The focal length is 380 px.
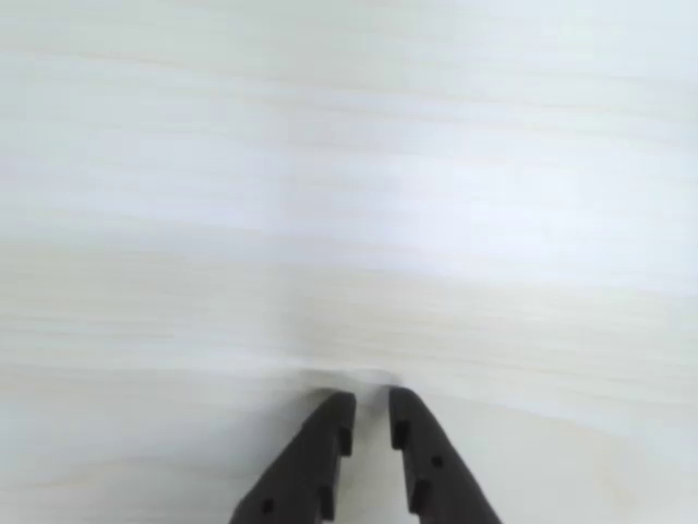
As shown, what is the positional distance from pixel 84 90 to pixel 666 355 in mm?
213

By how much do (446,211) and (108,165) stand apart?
0.11 m

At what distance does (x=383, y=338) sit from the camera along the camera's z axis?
0.422ft

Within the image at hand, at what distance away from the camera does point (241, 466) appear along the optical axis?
13.0cm

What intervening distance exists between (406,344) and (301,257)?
0.05m

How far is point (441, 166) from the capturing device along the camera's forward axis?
0.12 metres

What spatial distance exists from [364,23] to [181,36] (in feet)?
0.20

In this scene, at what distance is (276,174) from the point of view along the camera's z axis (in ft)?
0.41

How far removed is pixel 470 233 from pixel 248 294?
77mm

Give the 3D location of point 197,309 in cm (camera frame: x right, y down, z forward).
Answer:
(-4.1, 0.8, 12.9)

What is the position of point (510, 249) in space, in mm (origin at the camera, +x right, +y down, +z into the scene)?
(64, -12, 125)

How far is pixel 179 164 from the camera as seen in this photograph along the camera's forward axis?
126 mm

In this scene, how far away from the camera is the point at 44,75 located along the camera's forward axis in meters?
0.12

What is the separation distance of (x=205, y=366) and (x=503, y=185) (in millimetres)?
117

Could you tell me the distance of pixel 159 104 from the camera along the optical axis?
12.5 centimetres

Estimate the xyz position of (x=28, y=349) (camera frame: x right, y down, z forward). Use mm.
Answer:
(-99, 22, 130)

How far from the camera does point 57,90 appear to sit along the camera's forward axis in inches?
4.93

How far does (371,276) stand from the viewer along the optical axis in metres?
0.13
